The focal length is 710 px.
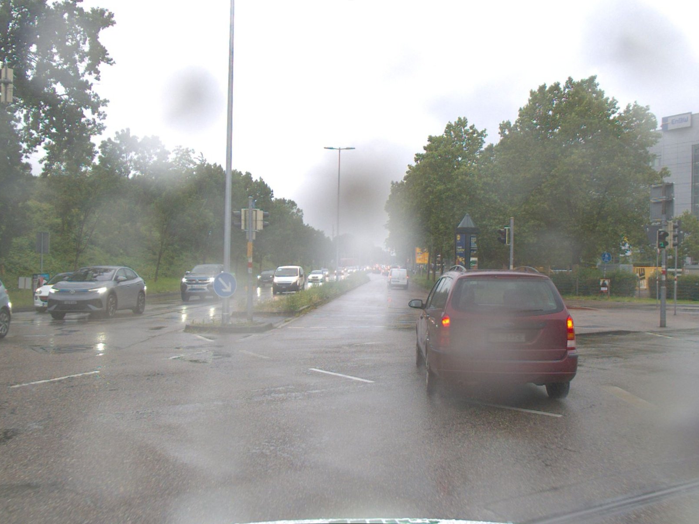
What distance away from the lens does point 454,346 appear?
745 centimetres

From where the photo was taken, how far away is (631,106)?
51805mm

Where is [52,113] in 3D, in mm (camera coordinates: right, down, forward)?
(-15574, -7437, 36895)

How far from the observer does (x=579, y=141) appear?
54298mm

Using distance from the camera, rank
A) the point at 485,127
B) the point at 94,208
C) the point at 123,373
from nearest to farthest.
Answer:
the point at 123,373 → the point at 94,208 → the point at 485,127

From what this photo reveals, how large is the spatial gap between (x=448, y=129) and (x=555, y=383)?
2026 inches

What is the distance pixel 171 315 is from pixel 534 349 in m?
11.7

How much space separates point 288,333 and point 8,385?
837 cm

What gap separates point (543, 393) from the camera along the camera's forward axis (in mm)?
8549

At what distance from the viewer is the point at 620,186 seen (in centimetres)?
5114

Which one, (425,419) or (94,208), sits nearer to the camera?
(425,419)

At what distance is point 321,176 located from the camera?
1762 cm

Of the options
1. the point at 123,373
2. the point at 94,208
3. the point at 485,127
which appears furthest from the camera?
the point at 485,127

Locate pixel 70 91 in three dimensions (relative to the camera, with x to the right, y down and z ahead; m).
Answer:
(-13.06, -7.62, 32.99)

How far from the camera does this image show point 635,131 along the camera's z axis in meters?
51.0

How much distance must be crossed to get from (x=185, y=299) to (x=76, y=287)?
630cm

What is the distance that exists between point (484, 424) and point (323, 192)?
36.2 feet

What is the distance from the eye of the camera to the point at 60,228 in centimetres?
5770

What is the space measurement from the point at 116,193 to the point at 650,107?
38.9 metres

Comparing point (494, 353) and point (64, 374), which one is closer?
point (494, 353)

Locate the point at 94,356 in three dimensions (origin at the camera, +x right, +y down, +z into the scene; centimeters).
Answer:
(-431, 152, 1193)

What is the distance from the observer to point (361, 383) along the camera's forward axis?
9.12 m
